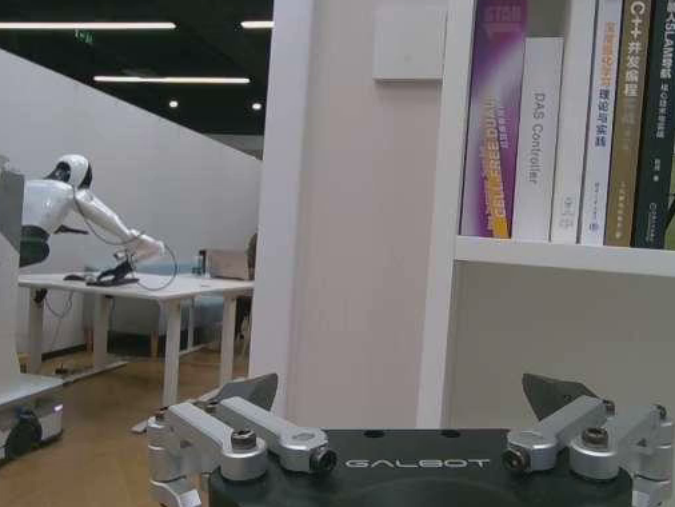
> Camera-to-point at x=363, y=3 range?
~654 mm
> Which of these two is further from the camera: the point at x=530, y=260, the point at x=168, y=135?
the point at x=168, y=135
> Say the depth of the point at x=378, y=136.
~650 mm
